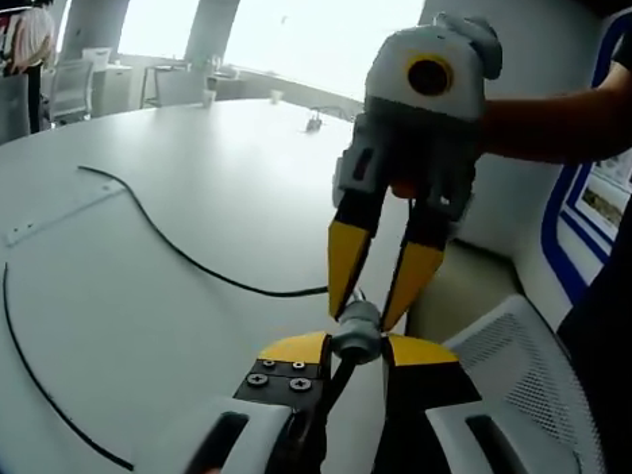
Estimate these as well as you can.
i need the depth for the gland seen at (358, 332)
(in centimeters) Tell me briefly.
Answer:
Seen from the camera, the gland seen at (358, 332) lies at a depth of 11 centimeters.
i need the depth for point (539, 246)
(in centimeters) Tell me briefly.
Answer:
Seen from the camera, point (539, 246) lies at a depth of 171 centimeters.
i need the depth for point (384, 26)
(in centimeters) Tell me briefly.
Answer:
Seen from the camera, point (384, 26) lies at a depth of 190 centimeters.
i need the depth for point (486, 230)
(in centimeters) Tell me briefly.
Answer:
Seen from the camera, point (486, 230) lies at a depth of 221 centimeters.
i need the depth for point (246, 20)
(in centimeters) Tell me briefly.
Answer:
Seen from the camera, point (246, 20) lies at a depth of 233 centimeters.
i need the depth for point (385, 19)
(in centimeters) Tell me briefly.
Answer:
Seen from the camera, point (385, 19) lies at a depth of 187 centimeters.
